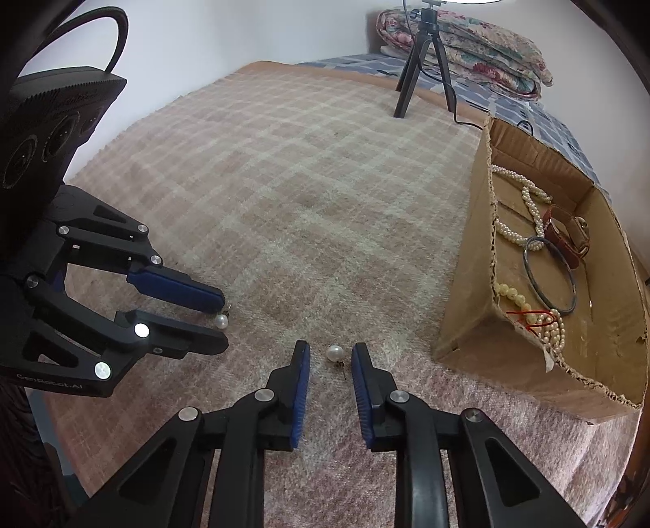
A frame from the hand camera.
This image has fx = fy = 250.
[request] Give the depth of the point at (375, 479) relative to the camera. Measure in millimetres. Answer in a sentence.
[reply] The point at (375, 479) has a depth from the camera of 94 mm.
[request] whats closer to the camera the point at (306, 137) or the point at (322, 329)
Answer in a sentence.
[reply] Between the point at (306, 137) and the point at (322, 329), the one that comes first in depth is the point at (322, 329).
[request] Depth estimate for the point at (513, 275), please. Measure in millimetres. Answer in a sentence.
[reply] The point at (513, 275) lies at roughly 143 mm from the camera.
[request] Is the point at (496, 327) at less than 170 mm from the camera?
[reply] Yes
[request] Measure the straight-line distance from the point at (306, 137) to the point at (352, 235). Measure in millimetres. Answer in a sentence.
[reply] Between the point at (306, 137) and the point at (352, 235), the distance is 150 mm.
